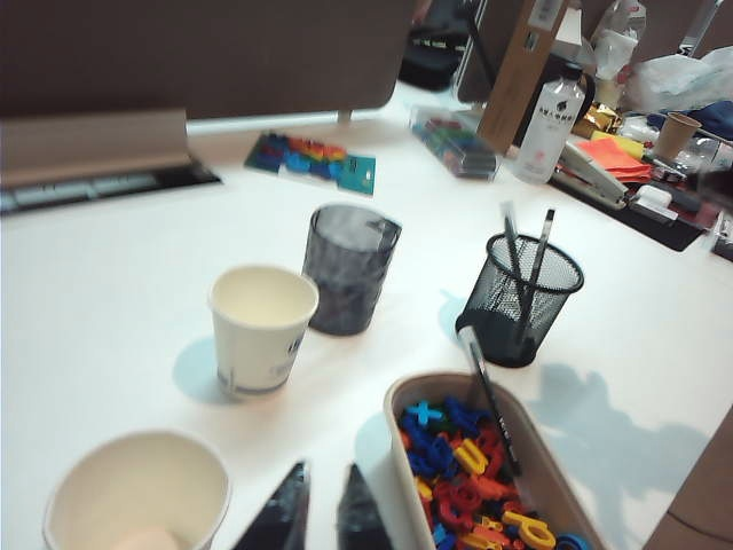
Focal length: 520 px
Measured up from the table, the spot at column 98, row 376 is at 0 cm.
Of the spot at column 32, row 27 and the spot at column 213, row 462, the spot at column 32, row 27 is higher.
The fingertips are 23 cm off the table.
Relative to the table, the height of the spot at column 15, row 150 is 2 cm.
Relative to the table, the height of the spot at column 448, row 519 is 3 cm.
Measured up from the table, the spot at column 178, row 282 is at 0 cm.
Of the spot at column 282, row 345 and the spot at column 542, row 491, the spot at column 542, row 491 is lower.
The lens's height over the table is 32 cm.
